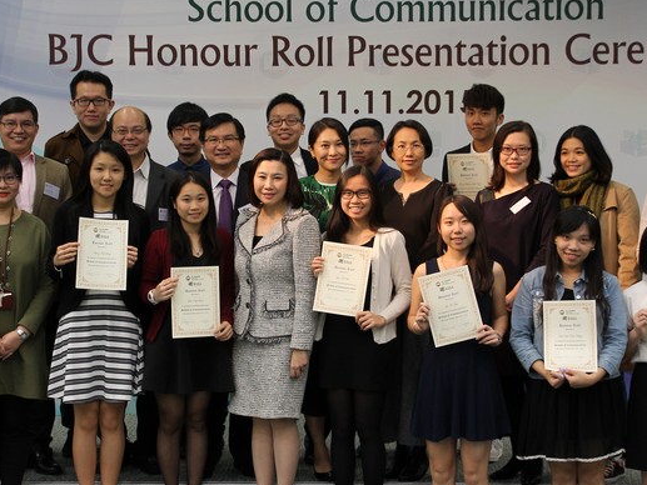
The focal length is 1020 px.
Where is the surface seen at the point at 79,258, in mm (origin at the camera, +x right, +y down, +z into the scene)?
(-1022, 65, 4311)

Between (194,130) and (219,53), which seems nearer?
(194,130)

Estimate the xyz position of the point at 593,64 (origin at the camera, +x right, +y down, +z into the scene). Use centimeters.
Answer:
(167, -110, 623)

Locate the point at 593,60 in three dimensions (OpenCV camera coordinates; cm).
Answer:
(167, -112, 622)

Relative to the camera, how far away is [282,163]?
14.5 ft

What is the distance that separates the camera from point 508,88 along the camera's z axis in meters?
6.26

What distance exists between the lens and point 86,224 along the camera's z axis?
14.2 feet

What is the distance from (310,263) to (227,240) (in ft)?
1.34

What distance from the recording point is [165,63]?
20.8 feet

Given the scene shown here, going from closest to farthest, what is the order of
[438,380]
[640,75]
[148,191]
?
[438,380] → [148,191] → [640,75]

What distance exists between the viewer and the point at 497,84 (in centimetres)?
625

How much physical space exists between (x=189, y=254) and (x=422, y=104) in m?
2.37

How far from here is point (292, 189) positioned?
446 cm

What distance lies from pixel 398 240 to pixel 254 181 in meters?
0.67

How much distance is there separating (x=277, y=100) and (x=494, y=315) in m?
1.67

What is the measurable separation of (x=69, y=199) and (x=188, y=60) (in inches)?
81.1

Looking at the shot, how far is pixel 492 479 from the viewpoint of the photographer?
4811 millimetres

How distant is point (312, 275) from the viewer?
14.4 feet

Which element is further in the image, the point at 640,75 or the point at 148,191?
the point at 640,75

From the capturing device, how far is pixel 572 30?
6208 millimetres

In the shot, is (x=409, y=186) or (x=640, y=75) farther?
(x=640, y=75)

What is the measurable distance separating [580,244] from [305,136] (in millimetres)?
2664

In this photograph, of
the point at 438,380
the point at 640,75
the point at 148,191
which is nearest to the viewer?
the point at 438,380
